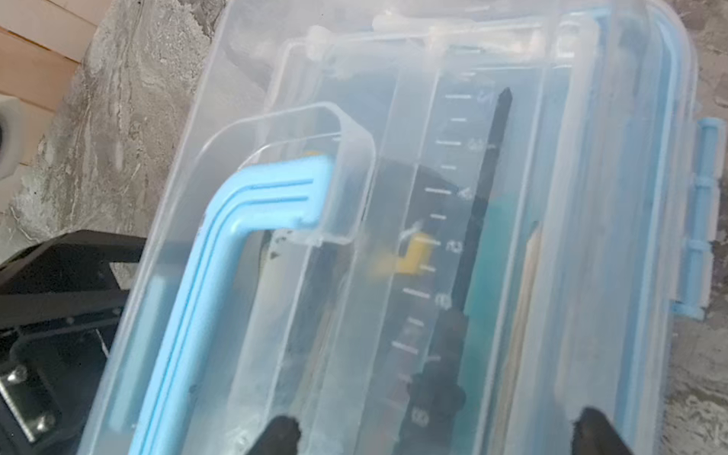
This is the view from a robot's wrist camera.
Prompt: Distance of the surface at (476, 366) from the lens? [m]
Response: 0.136 metres.

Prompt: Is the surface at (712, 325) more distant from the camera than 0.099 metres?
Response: Yep

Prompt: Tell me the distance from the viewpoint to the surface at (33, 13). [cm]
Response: Its depth is about 62.9 centimetres.

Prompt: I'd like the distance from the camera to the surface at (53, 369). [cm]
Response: Around 21.5 centimetres.

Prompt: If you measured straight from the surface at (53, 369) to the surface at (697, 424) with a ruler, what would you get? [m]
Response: approx 0.233 metres

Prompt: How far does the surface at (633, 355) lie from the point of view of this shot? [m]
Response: 0.120 metres or so.

